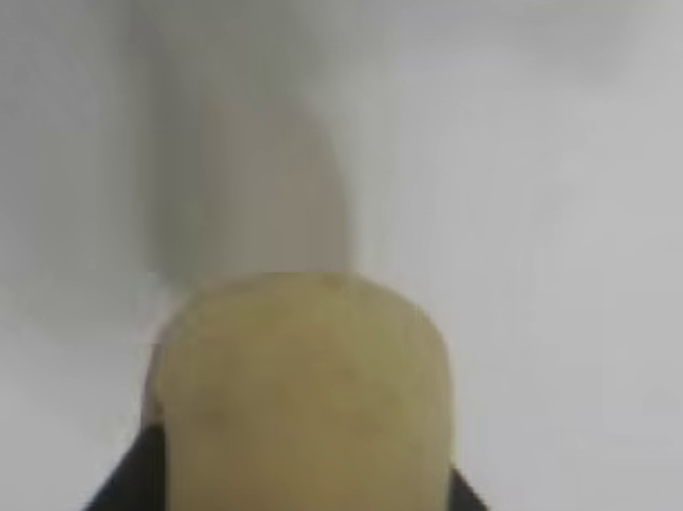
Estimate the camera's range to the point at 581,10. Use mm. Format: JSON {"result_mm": 130}
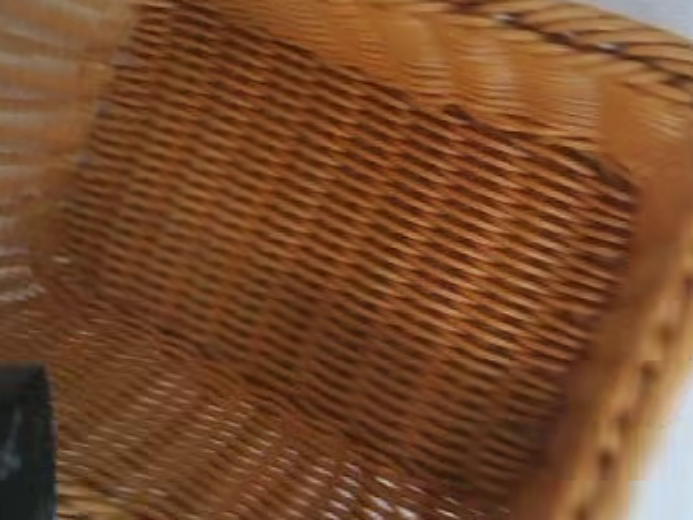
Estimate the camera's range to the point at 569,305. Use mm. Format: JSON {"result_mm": 299}
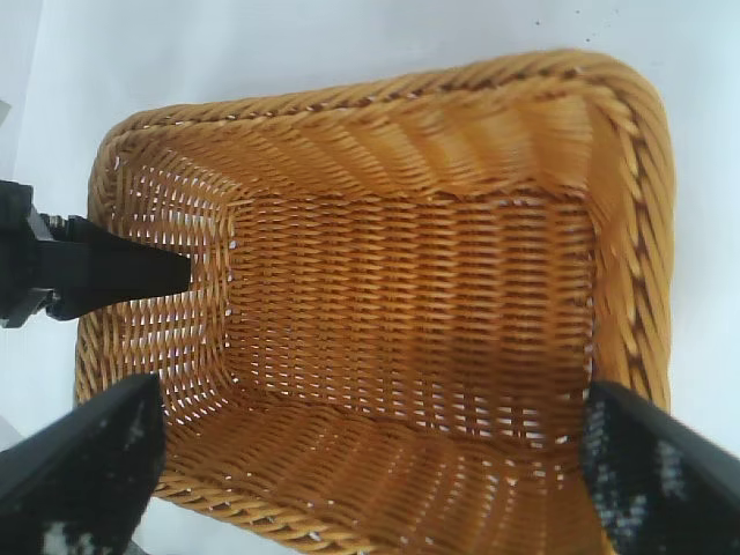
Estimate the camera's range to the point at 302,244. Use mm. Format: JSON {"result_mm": 351}
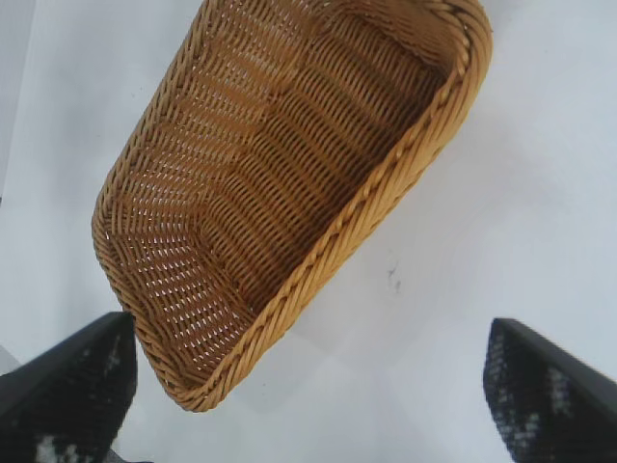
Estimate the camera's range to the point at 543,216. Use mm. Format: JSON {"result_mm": 260}
